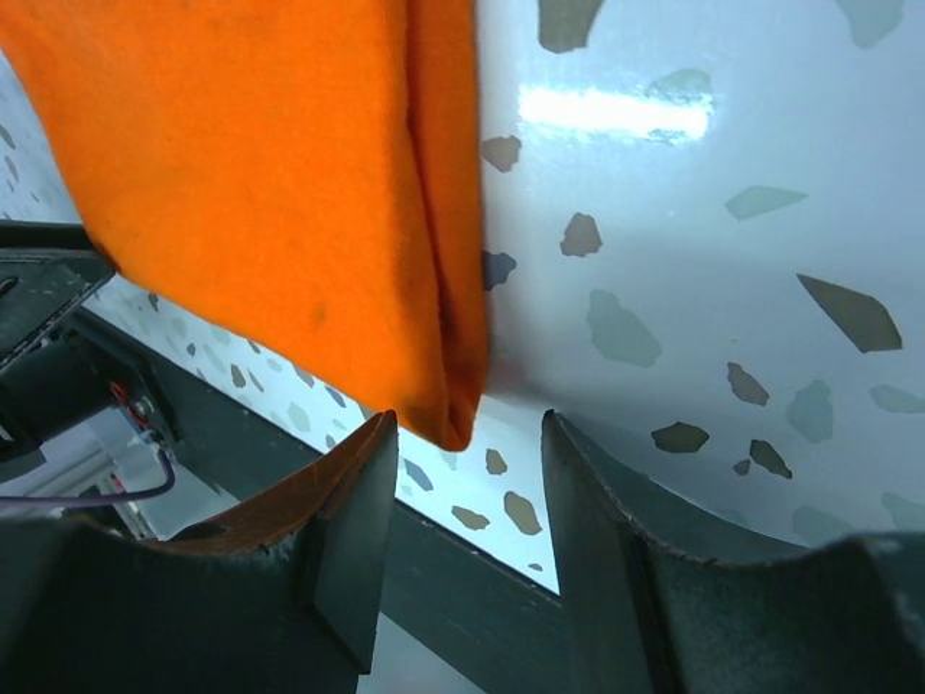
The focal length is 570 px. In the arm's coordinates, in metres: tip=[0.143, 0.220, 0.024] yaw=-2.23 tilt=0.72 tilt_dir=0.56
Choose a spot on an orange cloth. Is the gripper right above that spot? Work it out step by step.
Orange cloth: at (268, 158)
Spot straight below the gripper: (506, 392)
Error right in the image ≈ -0.072 m
Error up in the image ≈ 0.054 m
Image right, in the arm's axes = (cos(yaw), sin(yaw)) = (cos(-2.23), sin(-2.23)) = (-0.612, -0.790)
Image up, in the arm's axes = (-sin(yaw), cos(yaw)) = (0.790, -0.612)
Move = error right * image right + error up * image up = -0.072 * (-0.612, -0.790) + 0.054 * (0.790, -0.612) = (0.087, 0.024) m
Goal = tip + move = (0.143, 0.220) + (0.087, 0.024) = (0.230, 0.244) m
Length of the move = sqrt(0.087^2 + 0.024^2) = 0.090 m
Lined up (within 0.02 m)? 0.090 >= 0.02, so no
